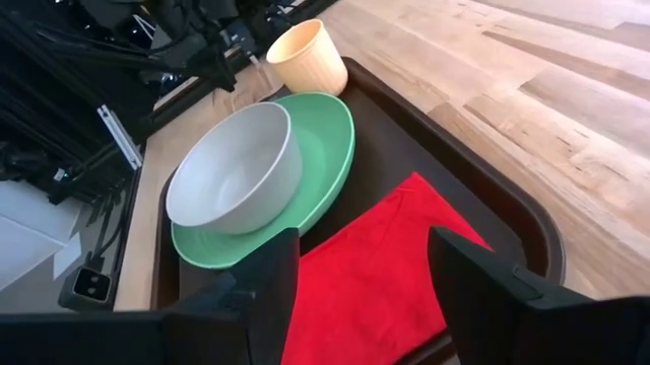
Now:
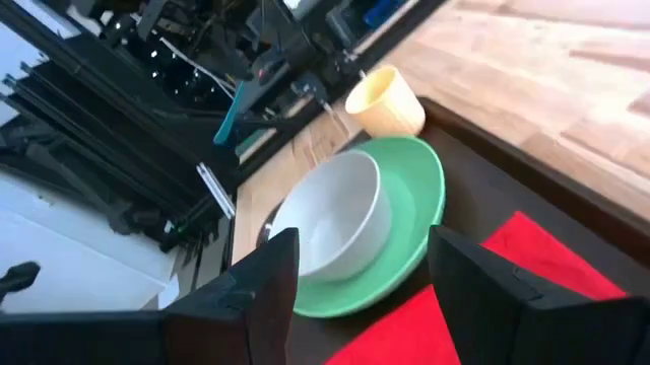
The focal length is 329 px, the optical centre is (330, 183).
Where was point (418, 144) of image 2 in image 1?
[334, 101]
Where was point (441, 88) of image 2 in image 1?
[366, 51]
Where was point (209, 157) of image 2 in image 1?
[116, 100]
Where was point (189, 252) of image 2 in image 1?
[96, 210]
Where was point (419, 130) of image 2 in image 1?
[340, 90]
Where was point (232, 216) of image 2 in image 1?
[137, 166]
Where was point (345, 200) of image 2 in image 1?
[258, 153]
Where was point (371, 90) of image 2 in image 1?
[293, 42]
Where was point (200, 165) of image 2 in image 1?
[102, 108]
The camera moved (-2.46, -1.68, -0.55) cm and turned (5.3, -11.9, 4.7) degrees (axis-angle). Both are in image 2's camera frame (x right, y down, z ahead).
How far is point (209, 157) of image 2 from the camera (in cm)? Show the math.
Match in image 1: (116, 100)
Lens distortion: small
Without the rotation = (116, 100) rotated by (-5.3, 11.9, -4.7) degrees = (201, 152)
Parallax in x = 201 - 209 = -8 px, too small to triangulate
Depth by eye ≈ 80.2 cm
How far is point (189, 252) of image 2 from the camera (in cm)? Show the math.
Match in image 1: (96, 210)
Lens distortion: small
Without the rotation = (96, 210) rotated by (-5.3, 11.9, -4.7) degrees = (188, 251)
Parallax in x = 188 - 189 = -1 px, too small to triangulate
Depth by eye ≈ 324.6 cm
